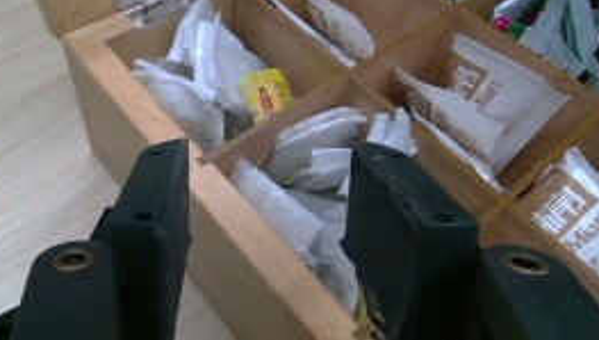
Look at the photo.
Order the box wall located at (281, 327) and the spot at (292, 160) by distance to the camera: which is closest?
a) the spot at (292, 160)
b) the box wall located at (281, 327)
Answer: b) the box wall located at (281, 327)
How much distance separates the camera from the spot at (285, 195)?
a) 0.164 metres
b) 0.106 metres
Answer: a) 0.164 metres
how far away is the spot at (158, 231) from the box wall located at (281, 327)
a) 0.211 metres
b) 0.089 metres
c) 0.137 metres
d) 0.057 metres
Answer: b) 0.089 metres
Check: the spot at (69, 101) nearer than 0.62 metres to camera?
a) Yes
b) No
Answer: a) Yes
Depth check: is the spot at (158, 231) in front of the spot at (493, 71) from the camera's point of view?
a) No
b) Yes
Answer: b) Yes
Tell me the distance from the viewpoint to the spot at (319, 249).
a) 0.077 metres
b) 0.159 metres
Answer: b) 0.159 metres
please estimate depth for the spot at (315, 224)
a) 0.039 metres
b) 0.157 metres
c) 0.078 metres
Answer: b) 0.157 metres
